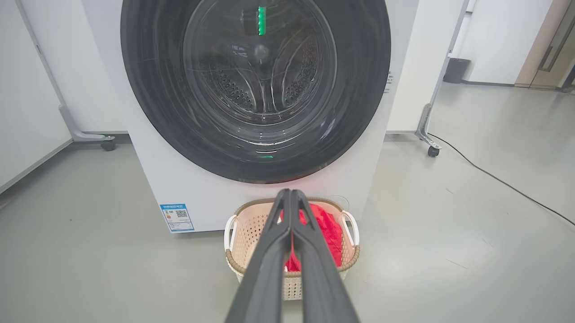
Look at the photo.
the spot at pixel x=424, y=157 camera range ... 1.111 m
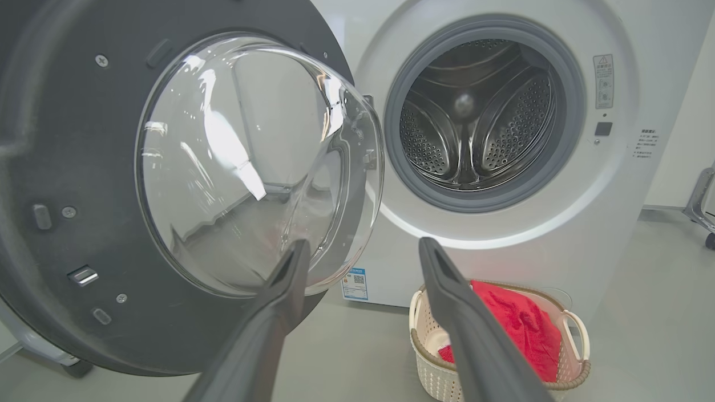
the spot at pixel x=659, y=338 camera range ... 0.562 m
